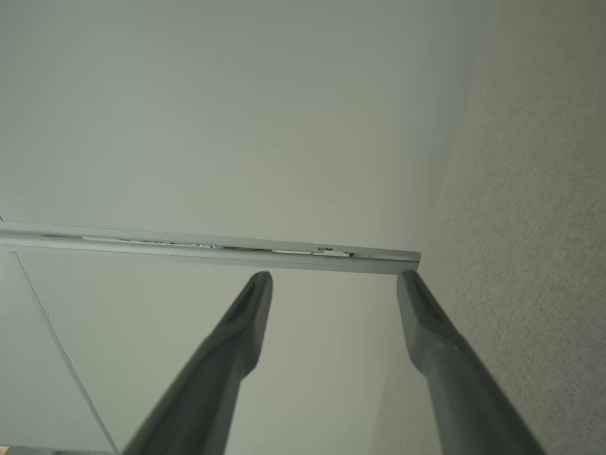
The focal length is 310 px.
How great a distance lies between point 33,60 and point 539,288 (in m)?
0.856

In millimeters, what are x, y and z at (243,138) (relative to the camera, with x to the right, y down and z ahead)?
(-119, -178, 661)

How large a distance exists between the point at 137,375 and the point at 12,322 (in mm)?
367

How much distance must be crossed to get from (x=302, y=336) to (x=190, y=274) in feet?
1.142

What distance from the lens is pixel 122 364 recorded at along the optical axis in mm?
957

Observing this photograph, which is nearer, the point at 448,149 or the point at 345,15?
the point at 345,15

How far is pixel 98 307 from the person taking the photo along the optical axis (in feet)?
2.838

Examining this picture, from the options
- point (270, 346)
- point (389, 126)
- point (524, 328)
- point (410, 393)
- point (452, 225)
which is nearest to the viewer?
point (524, 328)

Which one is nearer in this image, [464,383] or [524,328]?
[464,383]

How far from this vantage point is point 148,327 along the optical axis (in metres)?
0.888

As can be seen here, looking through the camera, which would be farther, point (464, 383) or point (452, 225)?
point (452, 225)

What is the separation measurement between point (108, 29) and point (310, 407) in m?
1.111

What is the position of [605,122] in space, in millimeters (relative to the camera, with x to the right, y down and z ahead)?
(168, -60, 159)

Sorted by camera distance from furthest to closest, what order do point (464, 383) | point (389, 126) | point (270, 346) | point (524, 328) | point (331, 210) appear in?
point (270, 346)
point (331, 210)
point (389, 126)
point (524, 328)
point (464, 383)

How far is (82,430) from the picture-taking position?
112.4cm

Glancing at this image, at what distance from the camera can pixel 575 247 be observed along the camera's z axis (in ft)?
0.546

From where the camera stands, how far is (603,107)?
161 millimetres

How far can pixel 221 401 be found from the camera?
0.066m

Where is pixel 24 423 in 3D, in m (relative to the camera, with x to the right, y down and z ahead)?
(-1.016, 0.710, 1.119)

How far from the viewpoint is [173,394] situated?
0.209 ft

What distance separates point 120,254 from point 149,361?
1.226 feet

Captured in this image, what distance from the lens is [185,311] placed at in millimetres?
857

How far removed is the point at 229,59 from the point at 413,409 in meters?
0.644
